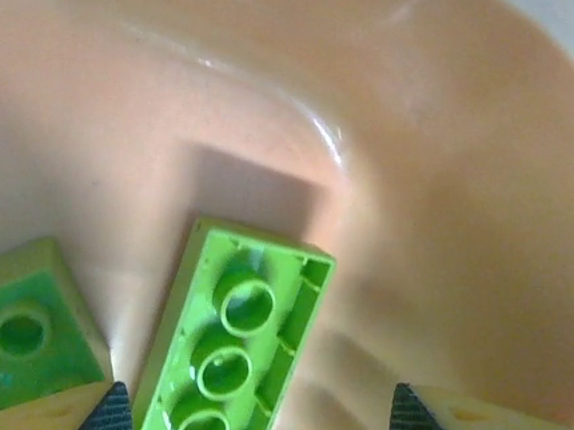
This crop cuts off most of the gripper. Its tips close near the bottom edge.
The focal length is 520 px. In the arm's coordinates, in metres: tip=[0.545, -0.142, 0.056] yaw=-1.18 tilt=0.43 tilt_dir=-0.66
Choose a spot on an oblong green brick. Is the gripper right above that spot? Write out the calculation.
Oblong green brick: at (227, 354)
Where the gripper would land: (221, 349)
Error right in the image ≈ 0.002 m
Error up in the image ≈ -0.003 m
Image right, in the arm's axes = (cos(yaw), sin(yaw)) = (cos(-1.18), sin(-1.18)) = (0.381, -0.925)
Image up, in the arm's axes = (-sin(yaw), cos(yaw)) = (0.925, 0.381)
Move = error right × image right + error up × image up = 0.002 × (0.381, -0.925) + (-0.003) × (0.925, 0.381) = (-0.002, -0.003) m
New position = tip + move = (0.545, -0.142) + (-0.002, -0.003) = (0.543, -0.145) m
Distance to move = √((-0.002)² + (-0.003)²) = 0.004 m
Lined up (within 0.02 m)? 0.004 < 0.02, so yes
